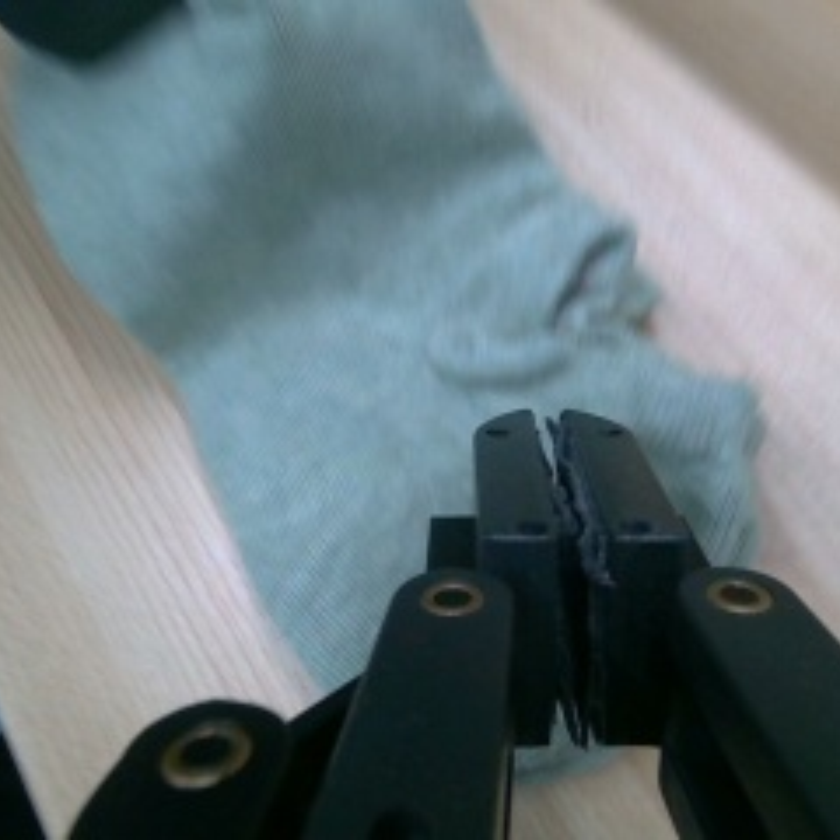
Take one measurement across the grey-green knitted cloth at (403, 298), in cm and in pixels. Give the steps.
Physical size ≈ 7.9 cm
Opposite edges: (192, 421), (579, 196)
Apparent size = √((579 − 192)² + (421 − 196)²) = 448 px
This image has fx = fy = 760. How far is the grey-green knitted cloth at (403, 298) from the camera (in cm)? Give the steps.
Distance from the camera = focal length × physical size ÷ apparent size = 760 × 7.9 ÷ 448 = 13.4 cm
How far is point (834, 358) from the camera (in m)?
0.129
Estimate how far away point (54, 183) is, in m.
0.118
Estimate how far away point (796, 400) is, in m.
0.128
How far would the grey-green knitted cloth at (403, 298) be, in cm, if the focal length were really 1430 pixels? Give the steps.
Distance from the camera = focal length × physical size ÷ apparent size = 1430 × 7.9 ÷ 448 = 25.2 cm
